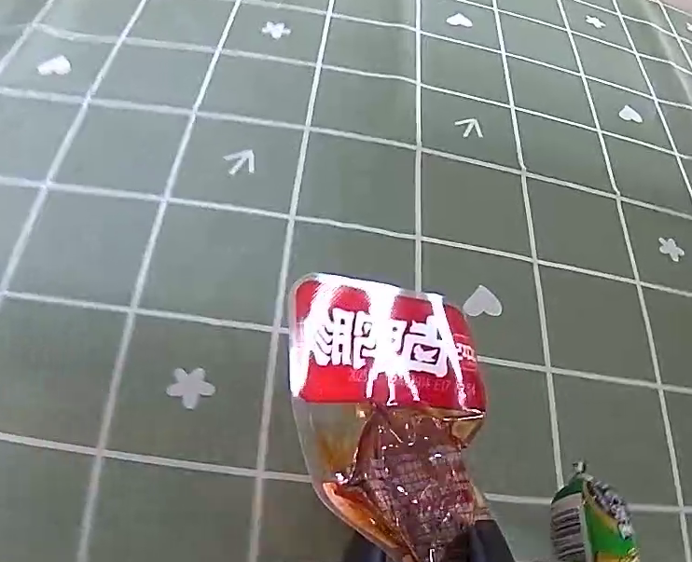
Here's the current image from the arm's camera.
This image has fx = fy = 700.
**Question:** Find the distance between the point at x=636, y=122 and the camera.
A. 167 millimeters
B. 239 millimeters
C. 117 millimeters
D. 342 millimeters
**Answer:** D

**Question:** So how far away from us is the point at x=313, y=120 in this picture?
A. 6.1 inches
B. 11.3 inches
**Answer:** B

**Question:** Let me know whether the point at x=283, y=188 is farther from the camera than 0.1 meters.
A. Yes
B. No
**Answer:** A

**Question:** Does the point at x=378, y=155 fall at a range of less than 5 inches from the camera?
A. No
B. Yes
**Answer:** A

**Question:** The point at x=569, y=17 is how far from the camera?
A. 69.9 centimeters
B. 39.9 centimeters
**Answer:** B

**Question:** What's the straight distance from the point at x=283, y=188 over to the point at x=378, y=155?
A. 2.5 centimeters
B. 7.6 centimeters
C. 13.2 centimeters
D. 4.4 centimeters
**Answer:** D

